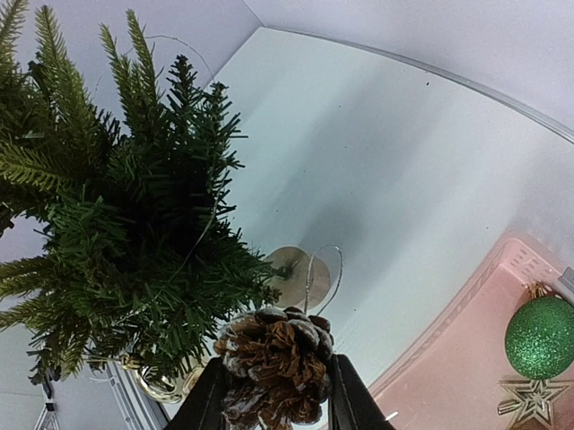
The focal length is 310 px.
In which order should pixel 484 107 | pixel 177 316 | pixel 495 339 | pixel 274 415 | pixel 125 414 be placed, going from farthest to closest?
pixel 125 414
pixel 484 107
pixel 495 339
pixel 177 316
pixel 274 415

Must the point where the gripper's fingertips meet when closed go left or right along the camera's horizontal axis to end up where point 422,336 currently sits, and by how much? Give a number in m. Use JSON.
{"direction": "right", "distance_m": 0.155}

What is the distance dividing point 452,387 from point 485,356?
4.8cm

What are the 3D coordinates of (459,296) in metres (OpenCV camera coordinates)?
(0.192, 0.087, 0.287)

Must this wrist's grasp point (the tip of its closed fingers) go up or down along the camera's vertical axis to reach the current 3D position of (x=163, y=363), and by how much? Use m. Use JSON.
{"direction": "down", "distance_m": 0.028}

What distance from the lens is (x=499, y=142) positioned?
30.8 cm

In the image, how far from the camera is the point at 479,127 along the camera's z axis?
328 millimetres

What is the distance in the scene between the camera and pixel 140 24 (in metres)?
0.518

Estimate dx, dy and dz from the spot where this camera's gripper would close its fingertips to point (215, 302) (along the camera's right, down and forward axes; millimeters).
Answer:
(-32, -9, 54)

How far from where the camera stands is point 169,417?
1.436 feet

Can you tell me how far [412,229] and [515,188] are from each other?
5.40 inches

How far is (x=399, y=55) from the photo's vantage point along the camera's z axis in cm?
44.2

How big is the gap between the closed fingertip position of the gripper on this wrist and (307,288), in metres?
0.247

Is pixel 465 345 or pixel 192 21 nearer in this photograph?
pixel 465 345

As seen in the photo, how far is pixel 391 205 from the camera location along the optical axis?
0.363 m

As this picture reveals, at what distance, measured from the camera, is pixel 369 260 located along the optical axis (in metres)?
0.357

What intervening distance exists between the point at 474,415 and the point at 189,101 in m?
0.386

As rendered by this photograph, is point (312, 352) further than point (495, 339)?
No

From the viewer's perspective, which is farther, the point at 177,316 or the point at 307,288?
the point at 307,288

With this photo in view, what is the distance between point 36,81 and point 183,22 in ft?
1.833

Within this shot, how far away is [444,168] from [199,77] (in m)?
0.587

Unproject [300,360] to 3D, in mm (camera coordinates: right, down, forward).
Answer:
(6, 45, 88)

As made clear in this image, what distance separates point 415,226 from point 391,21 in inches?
12.07

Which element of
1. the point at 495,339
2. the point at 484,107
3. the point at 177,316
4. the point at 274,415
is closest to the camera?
the point at 274,415

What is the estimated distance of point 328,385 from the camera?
0.279 ft

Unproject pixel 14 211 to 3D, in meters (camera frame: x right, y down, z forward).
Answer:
(-0.159, -0.002, 0.137)

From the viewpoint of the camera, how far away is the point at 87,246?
10.6 cm
